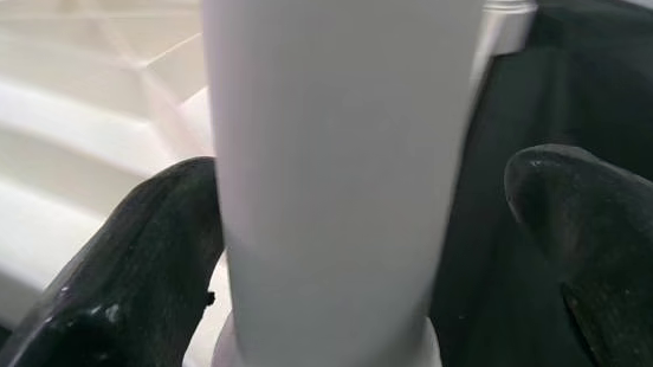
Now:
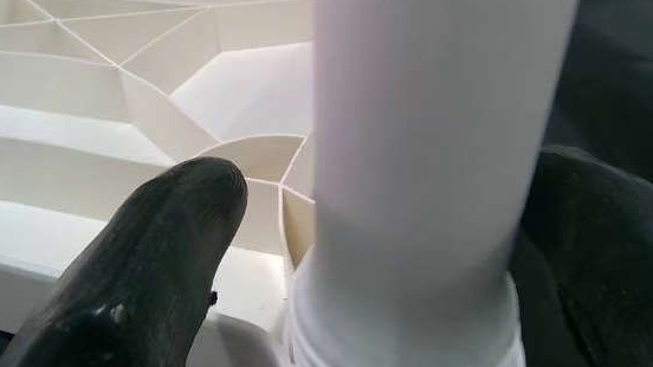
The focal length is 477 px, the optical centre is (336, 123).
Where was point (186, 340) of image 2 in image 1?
on the gripper
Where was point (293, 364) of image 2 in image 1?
out of view
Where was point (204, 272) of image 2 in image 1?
on the gripper
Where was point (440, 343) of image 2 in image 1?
out of view
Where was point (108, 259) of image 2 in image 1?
on the gripper
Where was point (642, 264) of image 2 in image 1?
on the gripper
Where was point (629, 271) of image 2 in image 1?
on the gripper
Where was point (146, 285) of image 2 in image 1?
on the gripper
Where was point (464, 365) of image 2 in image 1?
out of view
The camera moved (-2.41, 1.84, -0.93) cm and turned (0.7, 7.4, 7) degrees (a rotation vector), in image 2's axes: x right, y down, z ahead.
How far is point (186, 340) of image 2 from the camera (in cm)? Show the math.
In image 1: it moves with the camera, so can't triangulate
Depth by eye ≈ 7.1 cm
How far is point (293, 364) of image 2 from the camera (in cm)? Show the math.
In image 1: out of view, so can't triangulate
Depth by eye ≈ 9.3 cm
